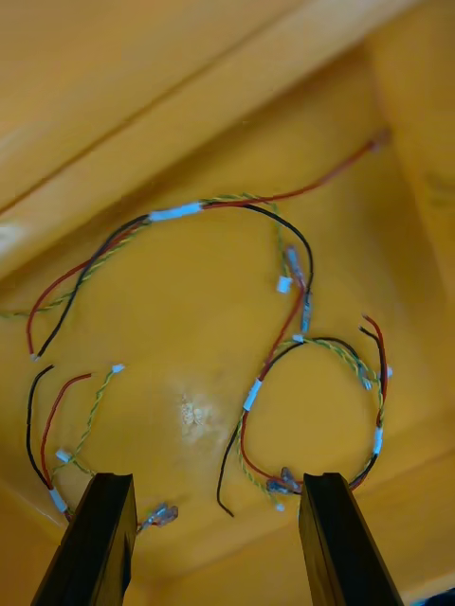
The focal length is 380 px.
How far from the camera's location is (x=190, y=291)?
7.75 inches

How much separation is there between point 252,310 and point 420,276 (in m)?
0.095

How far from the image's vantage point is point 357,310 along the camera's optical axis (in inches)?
8.33

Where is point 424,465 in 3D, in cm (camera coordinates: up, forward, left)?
(-11.9, 27.1, -15.0)

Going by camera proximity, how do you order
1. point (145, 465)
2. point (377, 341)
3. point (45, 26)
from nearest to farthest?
point (45, 26), point (377, 341), point (145, 465)

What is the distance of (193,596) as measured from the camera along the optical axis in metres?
0.290

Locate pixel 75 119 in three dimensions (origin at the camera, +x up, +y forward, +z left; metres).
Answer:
(0.051, 0.103, 0.040)

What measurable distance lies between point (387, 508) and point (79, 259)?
26.8 cm

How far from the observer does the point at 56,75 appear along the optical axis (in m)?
0.150

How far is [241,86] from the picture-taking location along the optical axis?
0.102 meters

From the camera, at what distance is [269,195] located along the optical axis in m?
0.180

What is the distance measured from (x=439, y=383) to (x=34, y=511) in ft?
0.941

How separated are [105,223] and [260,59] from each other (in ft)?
0.345

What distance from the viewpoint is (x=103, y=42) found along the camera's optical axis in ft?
0.481

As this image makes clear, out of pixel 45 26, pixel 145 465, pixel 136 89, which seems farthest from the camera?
pixel 145 465

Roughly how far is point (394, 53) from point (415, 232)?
84mm

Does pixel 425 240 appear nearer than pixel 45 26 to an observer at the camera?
No

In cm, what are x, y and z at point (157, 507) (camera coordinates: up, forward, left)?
(-14.7, 26.6, 4.4)

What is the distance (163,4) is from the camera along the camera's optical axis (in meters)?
0.143

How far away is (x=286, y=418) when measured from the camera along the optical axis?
0.791 ft

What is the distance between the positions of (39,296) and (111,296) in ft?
0.119

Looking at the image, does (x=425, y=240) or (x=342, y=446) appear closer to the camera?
(x=425, y=240)
